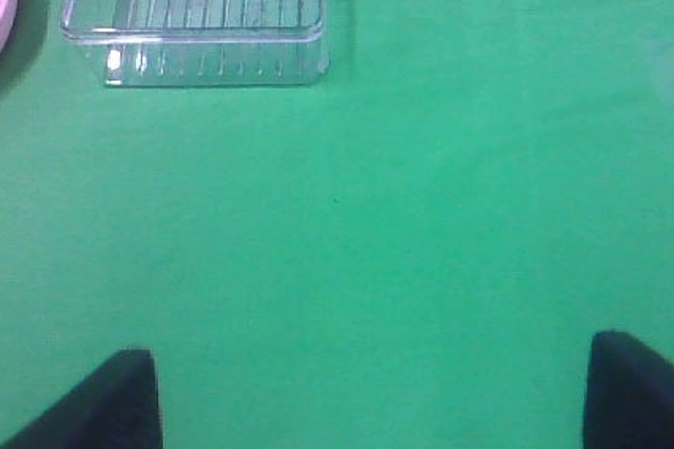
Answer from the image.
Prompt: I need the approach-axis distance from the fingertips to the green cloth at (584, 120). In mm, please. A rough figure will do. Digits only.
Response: 305

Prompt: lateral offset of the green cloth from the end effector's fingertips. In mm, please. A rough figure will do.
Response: right by 126

